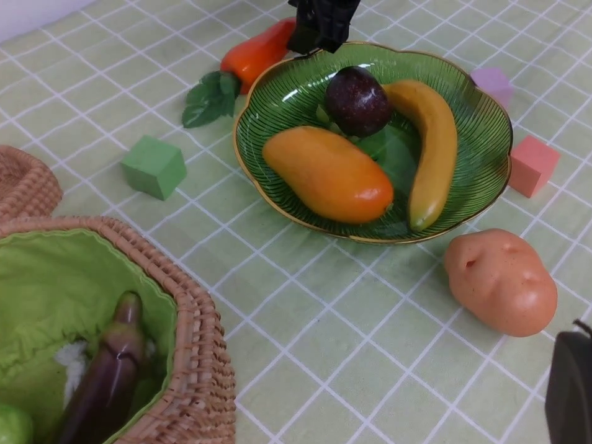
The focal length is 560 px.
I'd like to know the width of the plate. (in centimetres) It's about 24.7 cm across.
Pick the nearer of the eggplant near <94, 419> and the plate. I'd say the eggplant.
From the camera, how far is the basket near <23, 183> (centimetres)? Approximately 37.5 cm.
